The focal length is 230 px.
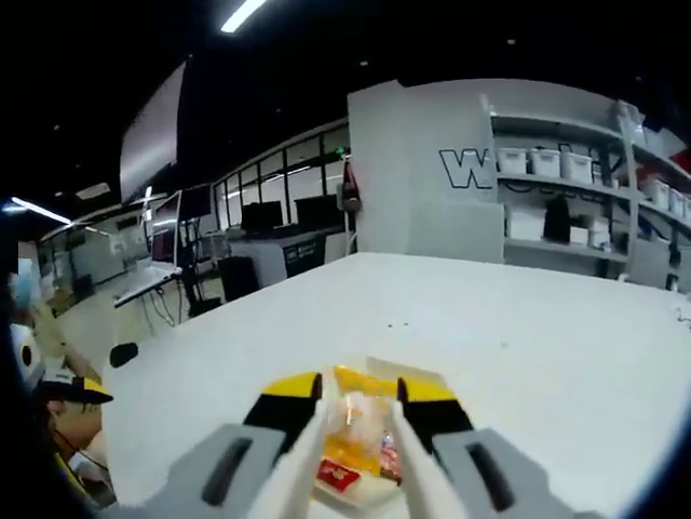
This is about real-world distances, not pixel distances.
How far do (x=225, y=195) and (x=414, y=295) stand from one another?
596.3 cm

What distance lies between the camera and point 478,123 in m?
1.80

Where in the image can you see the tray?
(405, 372)

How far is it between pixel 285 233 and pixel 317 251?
18.23 inches

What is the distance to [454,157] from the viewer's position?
6.870ft

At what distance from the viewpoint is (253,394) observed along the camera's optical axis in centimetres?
27.8

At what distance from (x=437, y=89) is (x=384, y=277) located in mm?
2532

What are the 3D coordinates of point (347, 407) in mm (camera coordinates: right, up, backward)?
(-6, -82, -118)

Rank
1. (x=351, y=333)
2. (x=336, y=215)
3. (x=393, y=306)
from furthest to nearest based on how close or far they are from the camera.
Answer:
(x=336, y=215) > (x=393, y=306) > (x=351, y=333)

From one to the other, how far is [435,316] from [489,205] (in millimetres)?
688

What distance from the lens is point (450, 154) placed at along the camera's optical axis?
2.10 metres

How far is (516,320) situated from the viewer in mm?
406

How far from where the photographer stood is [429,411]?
7.0 centimetres

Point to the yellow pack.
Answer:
(352, 433)

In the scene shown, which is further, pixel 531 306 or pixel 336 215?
pixel 336 215

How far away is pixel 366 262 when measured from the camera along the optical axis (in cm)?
97.2

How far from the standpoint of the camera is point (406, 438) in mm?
56

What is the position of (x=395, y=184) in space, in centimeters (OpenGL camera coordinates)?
(43.4, 95.5, -236.4)

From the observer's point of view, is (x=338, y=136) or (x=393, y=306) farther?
(x=338, y=136)
